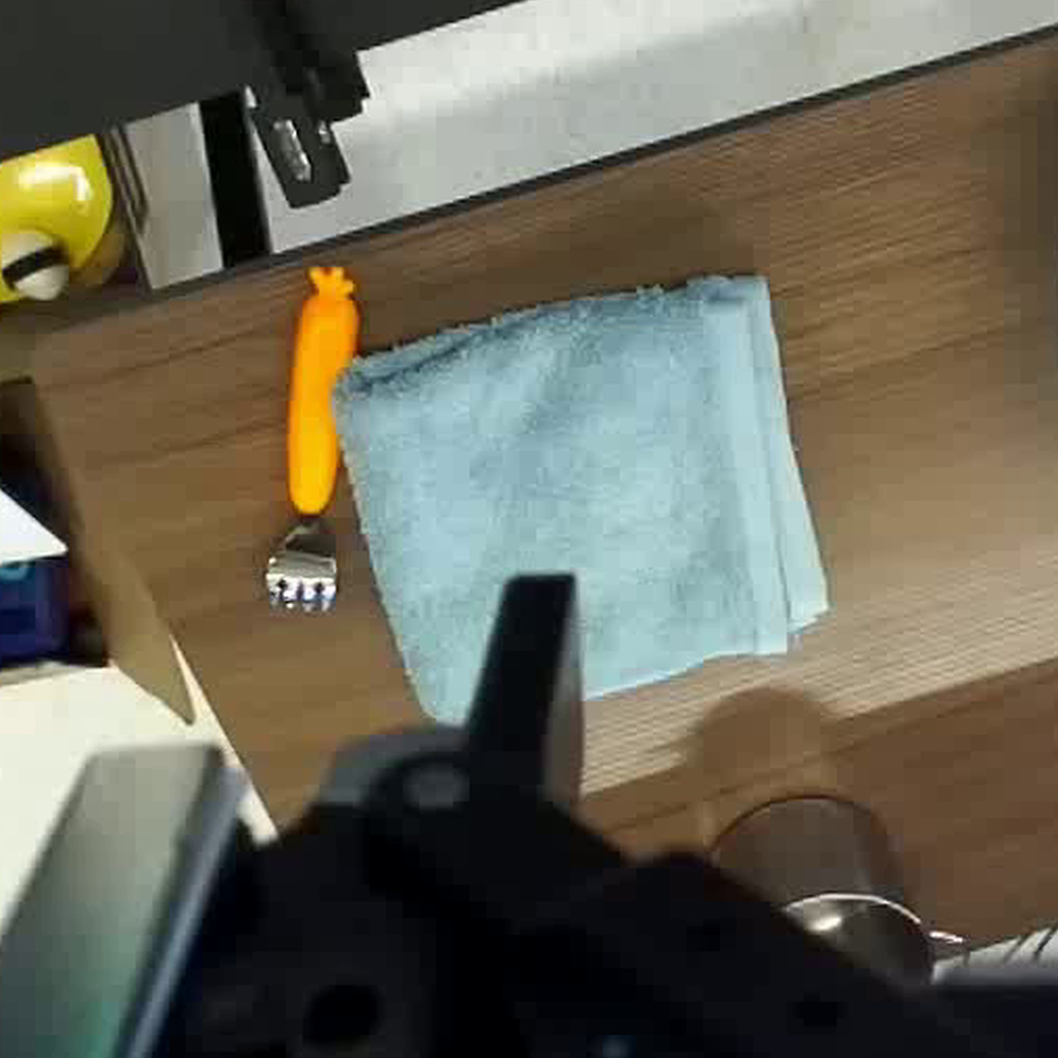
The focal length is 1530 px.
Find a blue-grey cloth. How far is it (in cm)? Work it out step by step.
Position in the image: (564, 437)
Edges: (364, 540), (794, 456)
Apparent size = √((794 − 364)² + (540 − 456)²) = 438 px
Real size ≈ 16.0 cm
Depth = focal length × real size ÷ apparent size = 1530 × 16.0 ÷ 438 = 55.9 cm
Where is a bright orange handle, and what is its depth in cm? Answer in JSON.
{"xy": [324, 339], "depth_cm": 53.5}
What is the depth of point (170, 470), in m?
0.574
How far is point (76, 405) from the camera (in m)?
0.556
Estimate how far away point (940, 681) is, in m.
0.695
